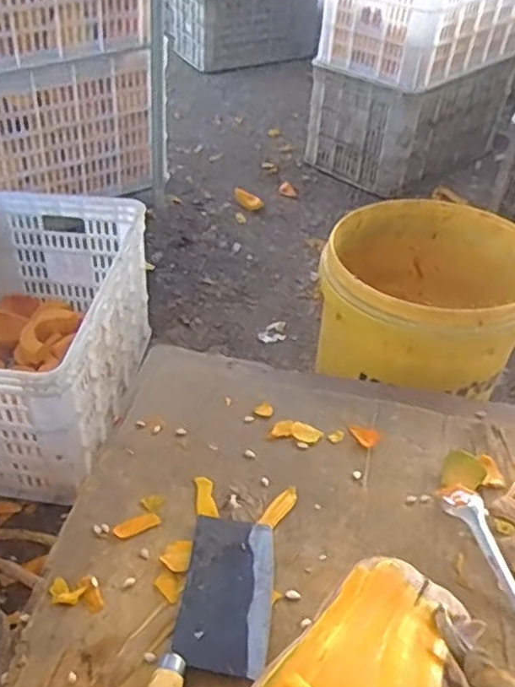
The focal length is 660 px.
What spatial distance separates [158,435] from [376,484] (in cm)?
25.6

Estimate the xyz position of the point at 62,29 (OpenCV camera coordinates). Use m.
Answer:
(-0.389, -0.613, 1.347)

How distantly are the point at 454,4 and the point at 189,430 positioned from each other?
4.844 feet

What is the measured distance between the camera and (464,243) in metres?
1.13

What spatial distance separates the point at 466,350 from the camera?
0.93m

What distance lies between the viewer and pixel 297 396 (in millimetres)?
851

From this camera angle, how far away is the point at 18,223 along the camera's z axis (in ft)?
5.00

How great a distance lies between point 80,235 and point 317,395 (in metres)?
0.82

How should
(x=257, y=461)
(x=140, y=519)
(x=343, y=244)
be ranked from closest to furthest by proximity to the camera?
(x=140, y=519), (x=257, y=461), (x=343, y=244)

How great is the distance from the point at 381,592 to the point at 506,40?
194.8 centimetres

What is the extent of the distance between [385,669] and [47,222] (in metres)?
1.30

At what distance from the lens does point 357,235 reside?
112.9cm

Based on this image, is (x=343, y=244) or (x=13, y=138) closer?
(x=343, y=244)

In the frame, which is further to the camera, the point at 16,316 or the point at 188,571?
the point at 16,316

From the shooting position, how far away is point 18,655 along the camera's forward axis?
54.5 centimetres

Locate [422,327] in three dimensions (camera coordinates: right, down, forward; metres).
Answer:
(0.214, -0.017, 0.917)

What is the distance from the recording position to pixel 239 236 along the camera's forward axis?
76.17 inches

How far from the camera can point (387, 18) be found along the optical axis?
185.1 centimetres

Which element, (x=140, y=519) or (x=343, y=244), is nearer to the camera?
(x=140, y=519)

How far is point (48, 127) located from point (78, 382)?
78.1cm

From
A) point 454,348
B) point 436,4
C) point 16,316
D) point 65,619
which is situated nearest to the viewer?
point 65,619

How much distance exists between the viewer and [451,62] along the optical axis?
1.93m

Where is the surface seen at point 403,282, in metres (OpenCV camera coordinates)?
(0.248, -0.100, 1.217)
